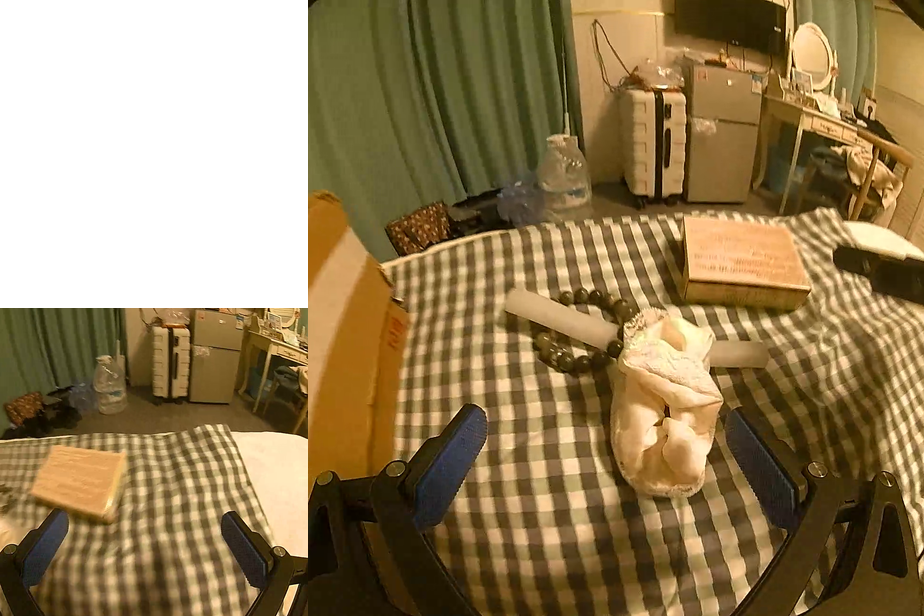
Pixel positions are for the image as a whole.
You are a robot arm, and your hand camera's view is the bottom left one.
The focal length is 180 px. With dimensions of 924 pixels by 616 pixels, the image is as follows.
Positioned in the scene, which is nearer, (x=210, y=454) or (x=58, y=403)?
(x=210, y=454)

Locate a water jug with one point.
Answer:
(110, 389)

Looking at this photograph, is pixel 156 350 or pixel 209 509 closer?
pixel 209 509

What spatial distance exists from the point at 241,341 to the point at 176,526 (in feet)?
4.727

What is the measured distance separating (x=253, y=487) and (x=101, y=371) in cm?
122.0

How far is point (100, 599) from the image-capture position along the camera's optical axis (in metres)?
0.126

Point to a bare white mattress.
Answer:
(301,502)

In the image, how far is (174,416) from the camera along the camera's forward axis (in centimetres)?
132.6

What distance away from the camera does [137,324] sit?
1.263m

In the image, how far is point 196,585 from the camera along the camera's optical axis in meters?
0.135

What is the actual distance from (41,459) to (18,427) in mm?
1330

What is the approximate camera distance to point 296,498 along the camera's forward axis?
18.8cm

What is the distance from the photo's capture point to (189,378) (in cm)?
128.6

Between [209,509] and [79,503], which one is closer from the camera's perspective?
[79,503]

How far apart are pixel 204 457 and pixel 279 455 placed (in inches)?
5.24

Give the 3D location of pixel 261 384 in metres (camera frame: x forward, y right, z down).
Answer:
(1.255, 0.915, -0.639)

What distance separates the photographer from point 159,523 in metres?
0.177

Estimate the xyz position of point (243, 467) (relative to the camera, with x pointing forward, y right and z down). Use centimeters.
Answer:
(21.6, 11.6, 0.7)

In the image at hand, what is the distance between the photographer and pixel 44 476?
0.182 metres
